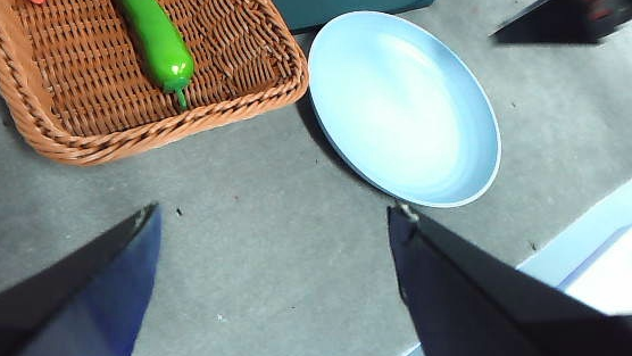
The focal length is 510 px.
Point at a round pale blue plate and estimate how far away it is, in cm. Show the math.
Location: (402, 110)
Edges: (321, 29), (484, 191)
Span in the image = sqrt((484 - 321)**2 + (191 - 29)**2) = 230 px
Real span ~ 19.8 cm
Distance = focal length * real span / span in the image = 510 * 19.8 / 230 = 43.9 cm
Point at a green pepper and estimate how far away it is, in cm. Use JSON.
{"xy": [168, 59], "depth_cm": 35.2}
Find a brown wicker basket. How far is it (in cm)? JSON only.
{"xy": [82, 101], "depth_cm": 34.2}
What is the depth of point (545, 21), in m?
0.401
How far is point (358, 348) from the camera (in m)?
0.345
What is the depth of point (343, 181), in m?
0.410
